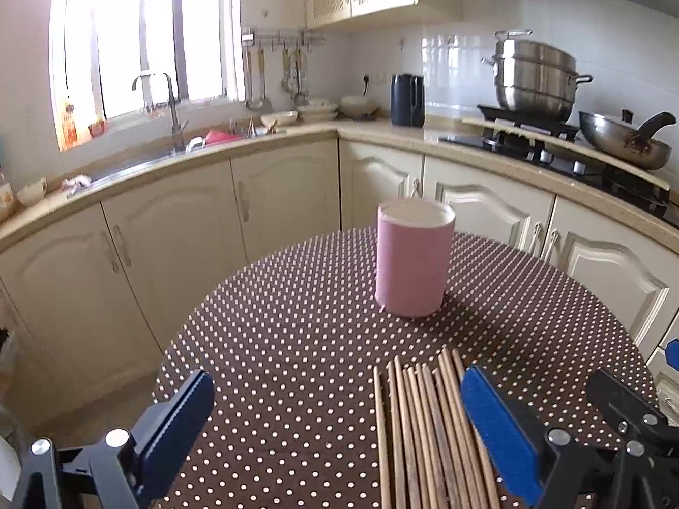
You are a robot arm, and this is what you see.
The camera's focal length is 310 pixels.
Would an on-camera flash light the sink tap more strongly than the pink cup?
No.

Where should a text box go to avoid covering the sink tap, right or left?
Right.

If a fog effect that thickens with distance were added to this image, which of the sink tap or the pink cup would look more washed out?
The sink tap.

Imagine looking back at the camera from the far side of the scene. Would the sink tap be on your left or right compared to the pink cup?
Right.

